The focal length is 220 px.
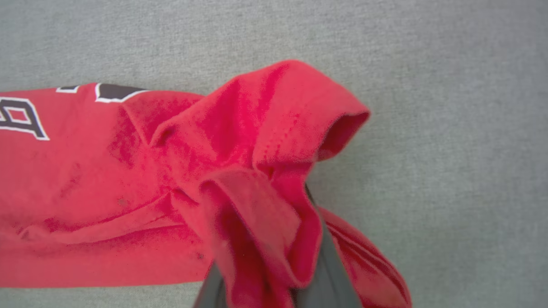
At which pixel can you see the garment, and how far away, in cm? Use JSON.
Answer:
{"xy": [99, 184], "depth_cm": 13.5}

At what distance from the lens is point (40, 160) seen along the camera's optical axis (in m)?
0.143

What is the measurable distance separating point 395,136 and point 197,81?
12.9cm

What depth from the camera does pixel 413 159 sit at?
0.423ft

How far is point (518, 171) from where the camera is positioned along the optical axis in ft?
0.404

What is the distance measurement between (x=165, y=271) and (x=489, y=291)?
199 millimetres

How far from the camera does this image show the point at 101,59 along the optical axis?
0.152 m

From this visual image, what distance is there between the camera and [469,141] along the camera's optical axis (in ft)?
0.415

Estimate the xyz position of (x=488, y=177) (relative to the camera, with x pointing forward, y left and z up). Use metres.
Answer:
(0.125, -0.125, -0.014)

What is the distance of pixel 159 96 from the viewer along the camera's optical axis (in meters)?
0.124

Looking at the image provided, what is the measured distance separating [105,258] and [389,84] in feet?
0.702

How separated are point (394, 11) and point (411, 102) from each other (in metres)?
0.061

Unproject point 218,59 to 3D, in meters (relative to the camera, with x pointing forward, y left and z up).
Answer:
(0.143, 0.036, 0.062)

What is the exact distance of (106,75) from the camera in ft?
0.493

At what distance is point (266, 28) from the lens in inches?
5.60
